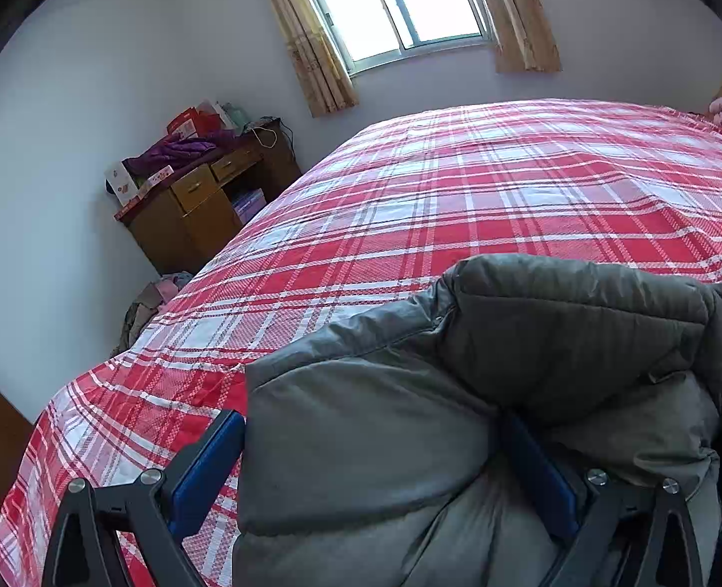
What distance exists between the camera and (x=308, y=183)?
579mm

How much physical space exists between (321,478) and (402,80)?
2069mm

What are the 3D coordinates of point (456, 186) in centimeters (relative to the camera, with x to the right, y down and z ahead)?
(10.8, -12.5, 33.0)

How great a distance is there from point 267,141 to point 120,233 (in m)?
1.097

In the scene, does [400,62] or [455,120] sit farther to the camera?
[400,62]

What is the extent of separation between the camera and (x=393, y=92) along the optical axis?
1651 millimetres

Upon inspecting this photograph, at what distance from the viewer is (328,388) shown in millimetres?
90

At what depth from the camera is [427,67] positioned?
1486 millimetres

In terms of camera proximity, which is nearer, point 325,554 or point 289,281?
point 325,554

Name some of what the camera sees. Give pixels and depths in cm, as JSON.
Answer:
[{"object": "wooden desk", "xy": [202, 197], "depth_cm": 136.0}, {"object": "red plaid bed", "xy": [468, 202], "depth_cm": 28.9}]

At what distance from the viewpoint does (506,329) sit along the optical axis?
8.2cm

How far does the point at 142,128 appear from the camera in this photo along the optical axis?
144.7cm

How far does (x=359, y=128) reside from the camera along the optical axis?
1867 millimetres

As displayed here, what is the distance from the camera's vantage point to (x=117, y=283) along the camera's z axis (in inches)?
53.33

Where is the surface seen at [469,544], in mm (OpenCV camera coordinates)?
(29, 66, 58)

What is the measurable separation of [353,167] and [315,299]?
40.8 centimetres

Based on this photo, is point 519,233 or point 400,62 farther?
point 400,62

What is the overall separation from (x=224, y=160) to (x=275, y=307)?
1621 mm
